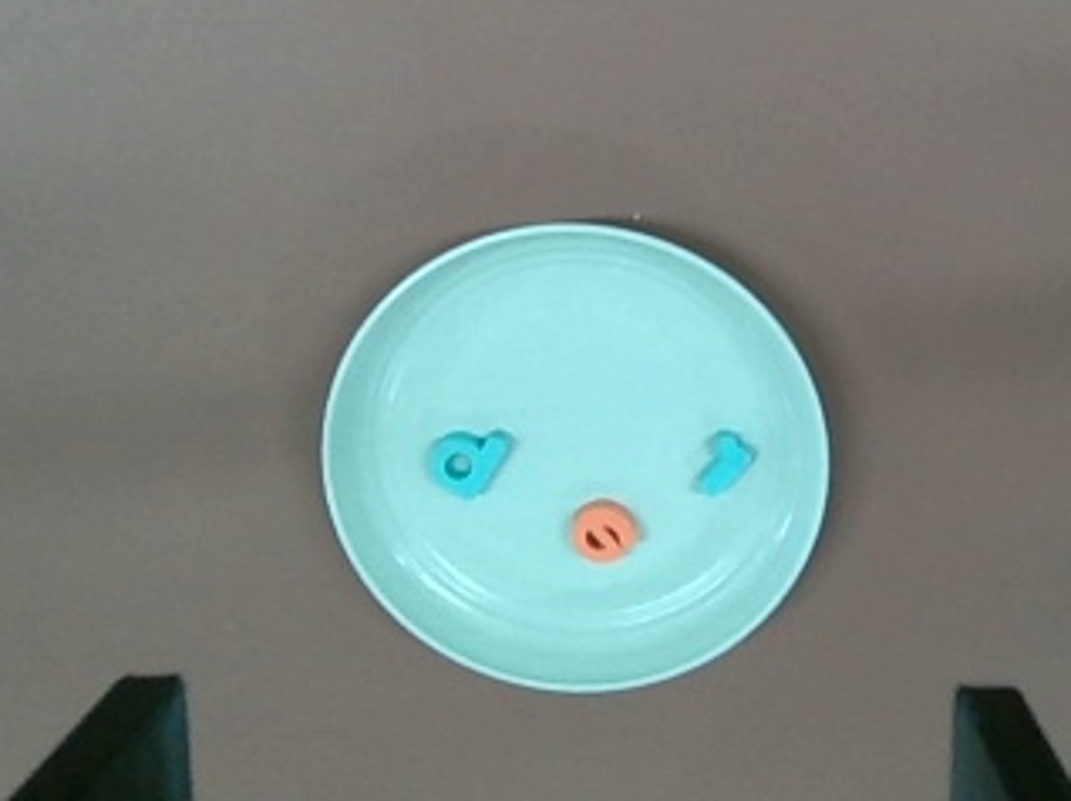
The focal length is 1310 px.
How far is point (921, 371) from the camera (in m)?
0.51
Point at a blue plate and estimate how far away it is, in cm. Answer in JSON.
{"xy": [567, 385], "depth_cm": 51.4}
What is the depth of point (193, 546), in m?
0.55
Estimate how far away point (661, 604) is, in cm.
52.7
